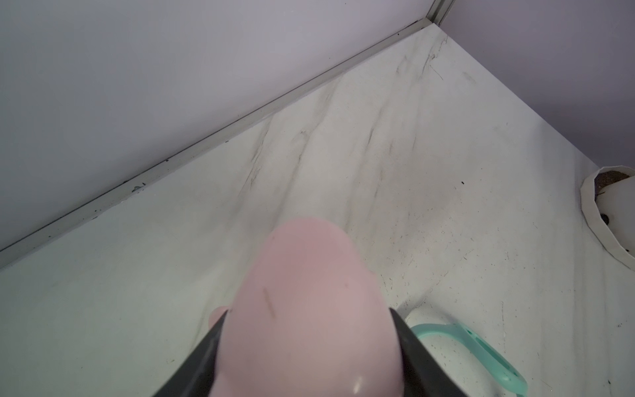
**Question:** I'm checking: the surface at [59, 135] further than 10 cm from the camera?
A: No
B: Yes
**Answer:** B

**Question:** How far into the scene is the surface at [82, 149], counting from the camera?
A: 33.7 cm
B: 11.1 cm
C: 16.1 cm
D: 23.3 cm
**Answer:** D

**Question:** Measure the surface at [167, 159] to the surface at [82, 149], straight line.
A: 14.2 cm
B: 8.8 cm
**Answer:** B

